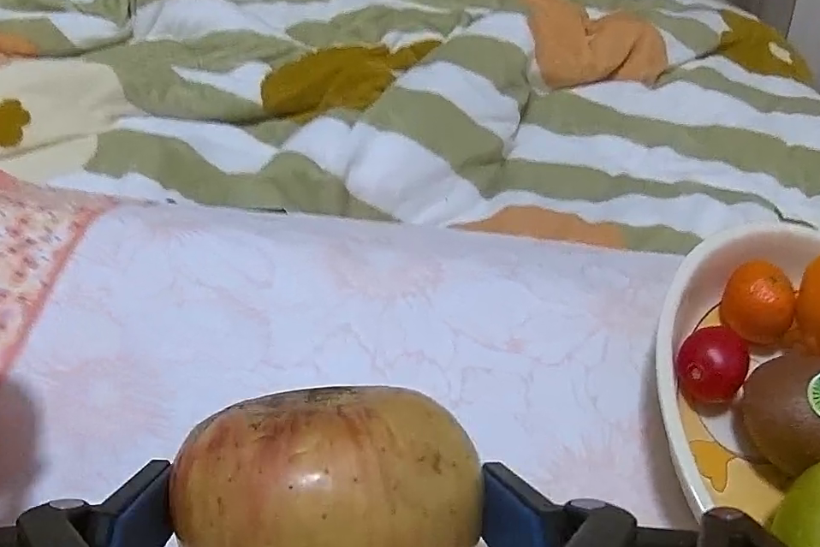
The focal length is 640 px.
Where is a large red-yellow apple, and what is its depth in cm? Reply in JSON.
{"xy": [324, 514], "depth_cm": 10.8}
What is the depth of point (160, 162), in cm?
59.8
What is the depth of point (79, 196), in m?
0.337
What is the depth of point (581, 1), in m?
0.824
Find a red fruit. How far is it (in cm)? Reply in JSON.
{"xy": [715, 355], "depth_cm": 21.2}
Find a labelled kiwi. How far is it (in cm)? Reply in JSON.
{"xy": [805, 406], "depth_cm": 17.9}
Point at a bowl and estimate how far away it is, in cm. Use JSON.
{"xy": [720, 467], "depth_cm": 20.6}
